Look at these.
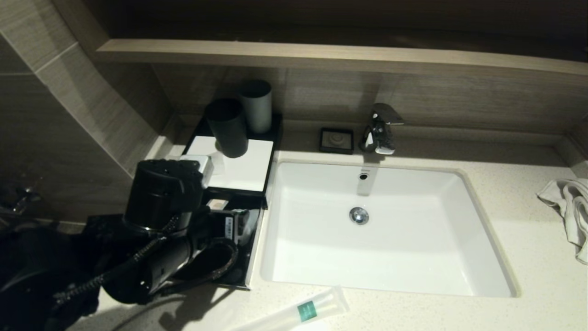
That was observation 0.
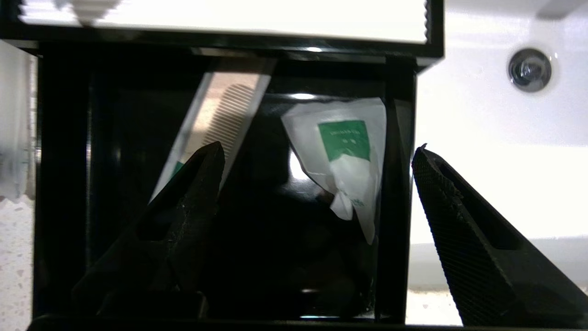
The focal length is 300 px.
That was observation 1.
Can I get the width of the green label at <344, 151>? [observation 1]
2.1 centimetres
